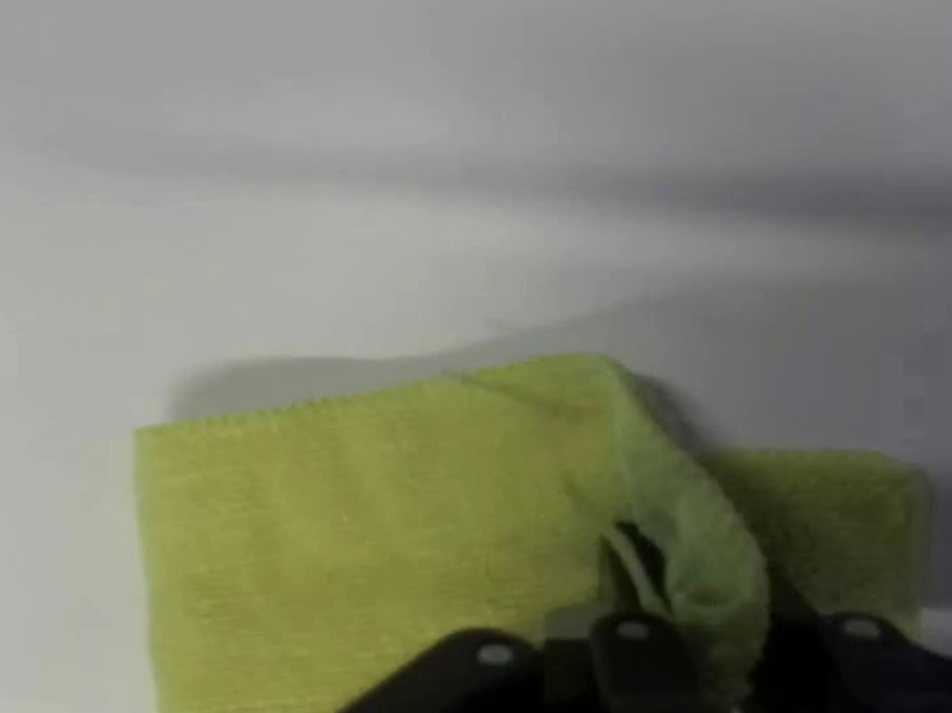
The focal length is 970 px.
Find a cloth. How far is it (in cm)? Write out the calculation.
Pixel: (381, 519)
Edge pixels: (150, 626), (928, 489)
Span in pixels = √((928 − 150)² + (626 − 489)²) = 790 px
True span ≈ 14.3 cm
Depth = focal length × true span ÷ span in pixels = 970 × 14.3 ÷ 790 = 17.6 cm
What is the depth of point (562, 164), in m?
0.171
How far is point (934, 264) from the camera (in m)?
0.159
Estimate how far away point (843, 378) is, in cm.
16.5
